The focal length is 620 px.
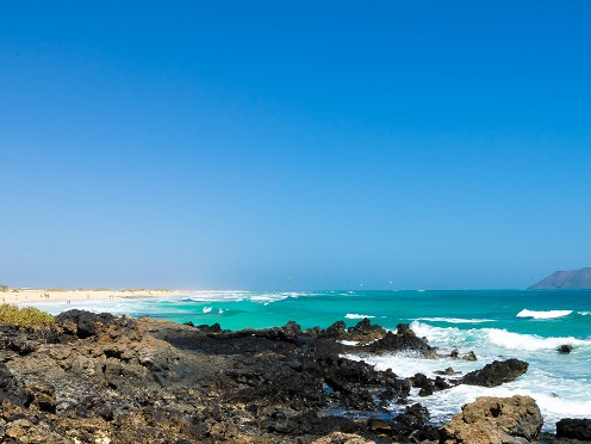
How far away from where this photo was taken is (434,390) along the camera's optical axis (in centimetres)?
1839

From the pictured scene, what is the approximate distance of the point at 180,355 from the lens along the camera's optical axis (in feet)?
57.8

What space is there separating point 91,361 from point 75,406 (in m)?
3.27

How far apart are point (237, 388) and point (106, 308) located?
4090cm

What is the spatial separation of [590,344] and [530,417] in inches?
836

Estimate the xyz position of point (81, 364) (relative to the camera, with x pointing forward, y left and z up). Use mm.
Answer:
(15248, 5257, -3506)

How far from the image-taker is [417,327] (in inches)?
1580

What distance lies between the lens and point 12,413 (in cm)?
1069

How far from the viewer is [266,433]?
41.8ft

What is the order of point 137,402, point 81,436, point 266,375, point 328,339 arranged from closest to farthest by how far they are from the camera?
point 81,436 → point 137,402 → point 266,375 → point 328,339

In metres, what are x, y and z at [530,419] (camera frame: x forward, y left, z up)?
(12.29, -4.72, -3.96)

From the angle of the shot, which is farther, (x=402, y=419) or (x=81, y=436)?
(x=402, y=419)

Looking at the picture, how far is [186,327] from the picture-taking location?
1065 inches

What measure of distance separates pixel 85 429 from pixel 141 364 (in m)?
4.88

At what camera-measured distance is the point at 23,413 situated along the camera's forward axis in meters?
10.8

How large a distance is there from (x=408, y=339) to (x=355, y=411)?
13.5 meters

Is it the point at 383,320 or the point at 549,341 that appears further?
the point at 383,320

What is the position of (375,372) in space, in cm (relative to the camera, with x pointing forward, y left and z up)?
(1951, -255, -478)

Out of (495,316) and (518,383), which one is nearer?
(518,383)

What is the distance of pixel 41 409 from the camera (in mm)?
11693

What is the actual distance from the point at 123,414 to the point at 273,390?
5.07 meters

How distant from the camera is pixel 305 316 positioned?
57771 mm

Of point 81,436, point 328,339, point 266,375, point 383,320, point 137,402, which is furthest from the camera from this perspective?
point 383,320
